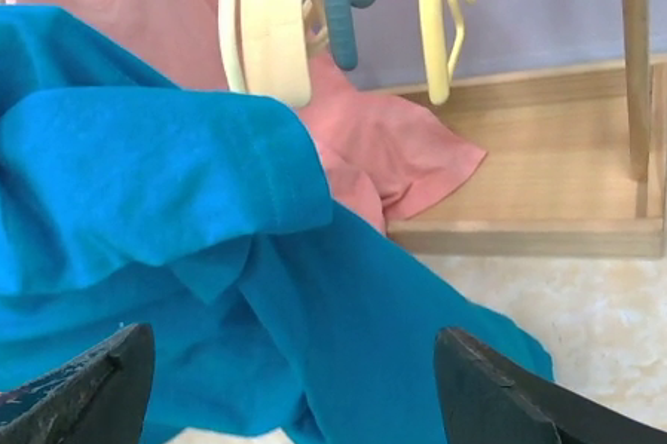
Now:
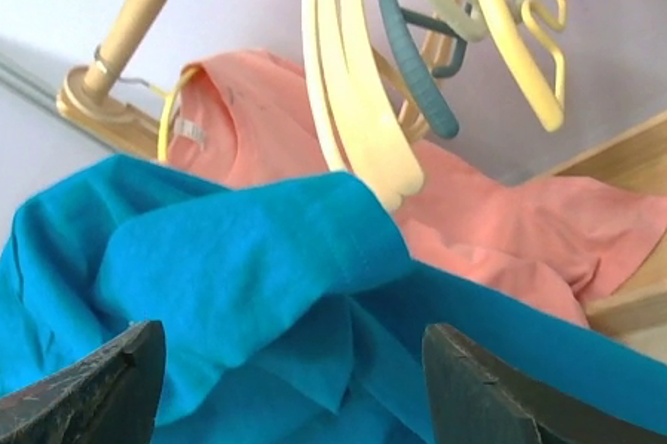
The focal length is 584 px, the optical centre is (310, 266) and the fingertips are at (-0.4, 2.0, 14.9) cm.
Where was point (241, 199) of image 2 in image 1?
[189, 107]
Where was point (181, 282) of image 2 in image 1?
[109, 174]
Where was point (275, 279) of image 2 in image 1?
[209, 201]
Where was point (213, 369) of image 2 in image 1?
[119, 258]
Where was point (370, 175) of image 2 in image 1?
[260, 74]
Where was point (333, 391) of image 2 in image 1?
[213, 287]
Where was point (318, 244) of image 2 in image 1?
[259, 182]
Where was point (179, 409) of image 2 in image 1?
[69, 282]
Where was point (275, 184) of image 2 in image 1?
[222, 99]
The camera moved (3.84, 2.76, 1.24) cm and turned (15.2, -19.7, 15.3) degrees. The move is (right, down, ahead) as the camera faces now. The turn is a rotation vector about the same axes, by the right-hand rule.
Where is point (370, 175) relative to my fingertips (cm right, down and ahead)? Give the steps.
Match in image 1: (260, 74)
Lens distortion: small
Corrected for the turn = (260, 74) rotated by (-15.2, 19.7, -15.3) degrees = (433, 226)
Parallax in x = 433 − 370 = 63 px
Pixels from centre = 433 − 310 = 123 px
Depth = (focal length × move right − pixels from centre × move ahead) / parallax = (584 × 3.84 − 123 × 1.24) / 63 = (2242.56 − 152.52) / 63 = 2090.04 / 63 = 33.2 cm
Right of the camera = (x − centre x) × depth / focal length = (370 − 310) × 33.2 / 584 = 3.4 cm
Down from the camera = (y − centre y) × depth / focal length = (175 − 266) × 33.2 / 584 = -5.2 cm
Offset = (right, down, depth) − fingertips = (3.4, -5.2, 33.2) − (-0.4, 2.0, 14.9) = (3.8, -7.2, 18.3) cm
Is that point where the fingertips would close? no
